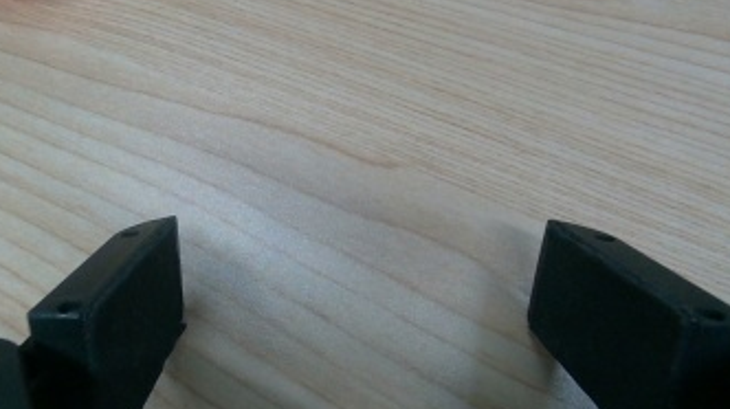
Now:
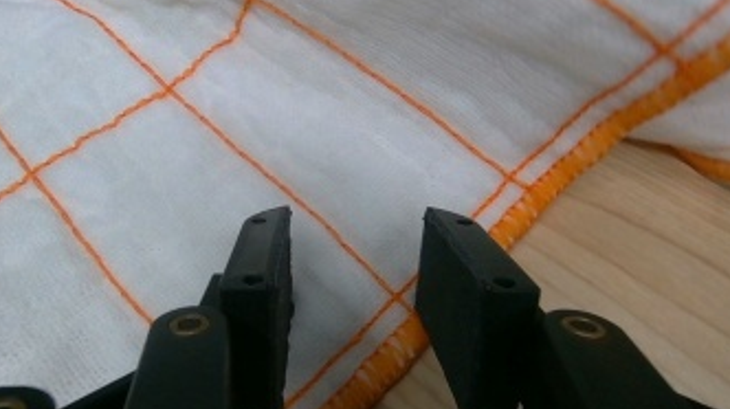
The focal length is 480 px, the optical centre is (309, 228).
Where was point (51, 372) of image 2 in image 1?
out of view
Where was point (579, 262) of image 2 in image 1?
[214, 170]
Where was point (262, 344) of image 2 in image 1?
on the gripper
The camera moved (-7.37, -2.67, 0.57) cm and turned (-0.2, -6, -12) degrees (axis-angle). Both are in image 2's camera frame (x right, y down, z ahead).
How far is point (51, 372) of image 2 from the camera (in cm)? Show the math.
In image 1: out of view, so can't triangulate
Estimated depth ~ 9.3 cm
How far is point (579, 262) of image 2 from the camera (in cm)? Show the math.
In image 1: (214, 170)
Lens distortion: small
With the camera's turn undone = (214, 170) rotated by (0.2, 6, 12) degrees = (279, 156)
Disparity in x = 279 - 579 = -300 px
Pixels from centre = 279 - 309 = -30 px
Depth = (focal length * move right - pixels from centre * move ahead) / disparity = (480 * (-7.37) - (-30) * 0.57) / (-300) = (-3537.6 - (-17.1)) / (-300) = -3520.5 / (-300) = 11.7 cm
